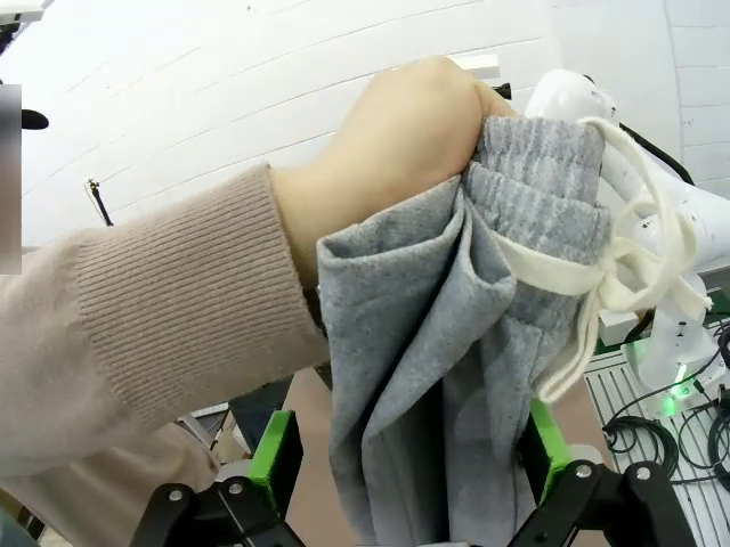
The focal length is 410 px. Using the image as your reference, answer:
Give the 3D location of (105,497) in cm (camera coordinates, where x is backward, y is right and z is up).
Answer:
(-40.0, -32.9, -27.9)

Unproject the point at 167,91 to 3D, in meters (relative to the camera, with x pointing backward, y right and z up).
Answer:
(-1.699, -0.950, 0.905)

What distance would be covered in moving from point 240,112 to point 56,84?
1.214 metres

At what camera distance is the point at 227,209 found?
5.04 inches

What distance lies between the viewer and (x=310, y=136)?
1757 millimetres

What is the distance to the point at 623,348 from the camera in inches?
33.18

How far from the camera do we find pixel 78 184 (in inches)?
77.82

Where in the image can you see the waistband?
(535, 172)

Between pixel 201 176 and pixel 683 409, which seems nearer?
pixel 683 409

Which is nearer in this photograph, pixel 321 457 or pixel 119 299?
pixel 119 299

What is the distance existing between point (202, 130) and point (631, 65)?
198.2 cm

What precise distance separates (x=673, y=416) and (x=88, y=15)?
278.1cm

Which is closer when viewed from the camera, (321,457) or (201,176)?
(321,457)

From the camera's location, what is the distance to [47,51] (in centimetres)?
157.3

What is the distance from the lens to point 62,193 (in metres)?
2.016

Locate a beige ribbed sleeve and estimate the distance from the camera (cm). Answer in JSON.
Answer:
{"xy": [147, 318], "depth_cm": 13.0}

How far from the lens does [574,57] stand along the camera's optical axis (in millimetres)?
1394

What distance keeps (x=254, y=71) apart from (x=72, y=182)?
1.338m

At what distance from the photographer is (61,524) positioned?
34.1 cm
